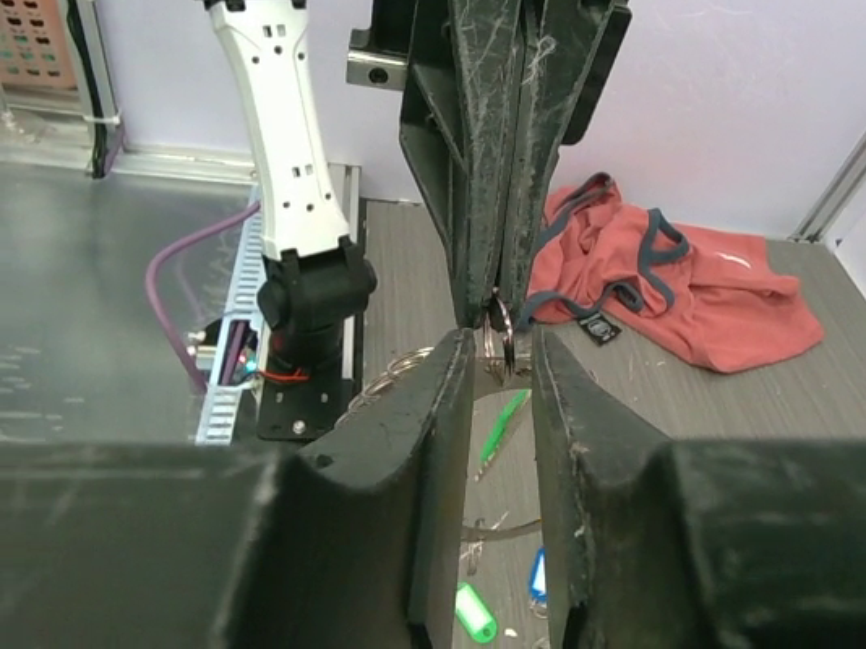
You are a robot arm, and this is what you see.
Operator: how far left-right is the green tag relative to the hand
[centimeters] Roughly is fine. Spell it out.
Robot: Two centimetres left
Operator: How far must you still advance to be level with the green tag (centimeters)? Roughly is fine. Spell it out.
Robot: Two centimetres
